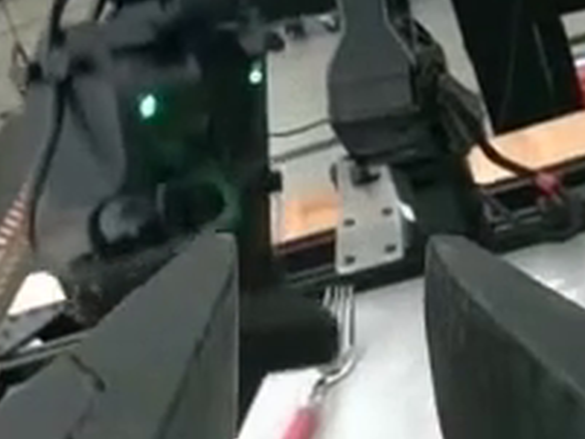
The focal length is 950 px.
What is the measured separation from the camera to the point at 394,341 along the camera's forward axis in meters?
0.698

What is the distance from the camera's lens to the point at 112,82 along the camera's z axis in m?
0.367

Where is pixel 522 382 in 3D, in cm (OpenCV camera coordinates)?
(1.8, 1.3, 7.9)

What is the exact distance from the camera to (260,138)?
0.442 meters

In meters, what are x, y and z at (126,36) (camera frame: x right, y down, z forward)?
(-0.069, -0.076, 0.380)

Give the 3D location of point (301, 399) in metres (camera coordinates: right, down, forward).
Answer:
(0.005, 0.124, 0.675)

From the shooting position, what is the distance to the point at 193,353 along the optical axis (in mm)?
76

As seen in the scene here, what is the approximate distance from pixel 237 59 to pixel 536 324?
35.0 centimetres

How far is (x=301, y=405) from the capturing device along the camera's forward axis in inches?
26.45

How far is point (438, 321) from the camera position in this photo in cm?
10.1

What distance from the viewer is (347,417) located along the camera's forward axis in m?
0.648

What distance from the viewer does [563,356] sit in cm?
7.7

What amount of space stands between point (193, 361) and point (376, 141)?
0.564 metres

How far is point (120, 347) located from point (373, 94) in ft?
1.769

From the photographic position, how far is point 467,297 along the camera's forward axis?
0.294ft
